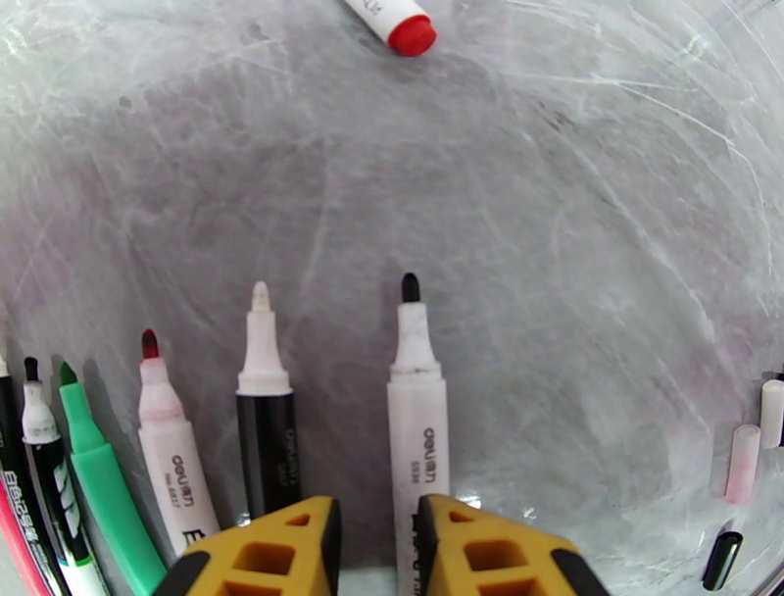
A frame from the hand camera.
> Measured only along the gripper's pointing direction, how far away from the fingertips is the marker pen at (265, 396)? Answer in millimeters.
15
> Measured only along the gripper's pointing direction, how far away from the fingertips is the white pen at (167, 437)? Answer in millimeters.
6
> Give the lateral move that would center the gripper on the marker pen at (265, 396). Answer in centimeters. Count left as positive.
+3.0
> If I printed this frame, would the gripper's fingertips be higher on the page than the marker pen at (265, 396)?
no
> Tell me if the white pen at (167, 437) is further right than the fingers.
no
